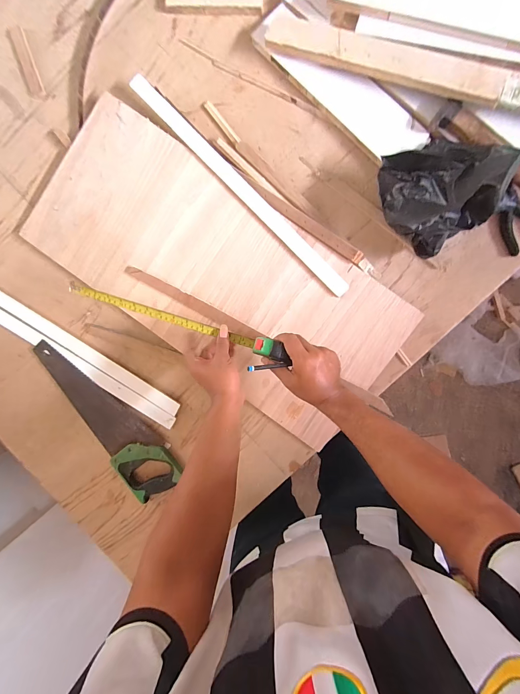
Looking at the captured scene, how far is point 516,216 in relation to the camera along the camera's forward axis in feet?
1.93

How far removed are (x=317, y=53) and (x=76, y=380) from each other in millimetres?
829

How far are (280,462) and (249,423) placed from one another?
0.11m

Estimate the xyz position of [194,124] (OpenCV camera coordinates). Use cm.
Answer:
(-13.8, -46.6, 63.1)

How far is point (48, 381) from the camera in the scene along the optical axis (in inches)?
26.20

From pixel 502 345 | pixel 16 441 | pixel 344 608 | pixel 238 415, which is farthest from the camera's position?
pixel 502 345

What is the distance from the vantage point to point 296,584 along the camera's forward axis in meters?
0.30

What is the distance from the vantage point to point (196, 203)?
0.62 m

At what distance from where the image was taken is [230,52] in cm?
62.7

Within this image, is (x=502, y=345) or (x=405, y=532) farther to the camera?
(x=502, y=345)

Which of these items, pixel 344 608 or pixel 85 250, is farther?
pixel 85 250

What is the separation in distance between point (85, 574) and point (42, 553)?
0.557ft

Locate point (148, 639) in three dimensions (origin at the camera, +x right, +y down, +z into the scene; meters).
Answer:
(-0.096, 0.251, 0.258)

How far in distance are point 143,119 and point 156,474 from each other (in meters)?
0.75

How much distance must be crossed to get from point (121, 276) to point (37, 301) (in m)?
0.22

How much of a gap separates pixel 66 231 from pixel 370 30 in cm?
71.1

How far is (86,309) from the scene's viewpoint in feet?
2.20

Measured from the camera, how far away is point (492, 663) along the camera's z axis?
0.611 ft

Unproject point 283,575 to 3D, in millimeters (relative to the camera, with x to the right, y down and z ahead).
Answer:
(25, 241, 317)

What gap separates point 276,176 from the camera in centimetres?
62.4

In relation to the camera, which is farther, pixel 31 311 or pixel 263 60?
pixel 31 311

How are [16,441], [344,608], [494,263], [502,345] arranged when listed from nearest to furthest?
[344,608]
[494,263]
[16,441]
[502,345]

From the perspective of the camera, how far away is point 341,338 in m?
0.62
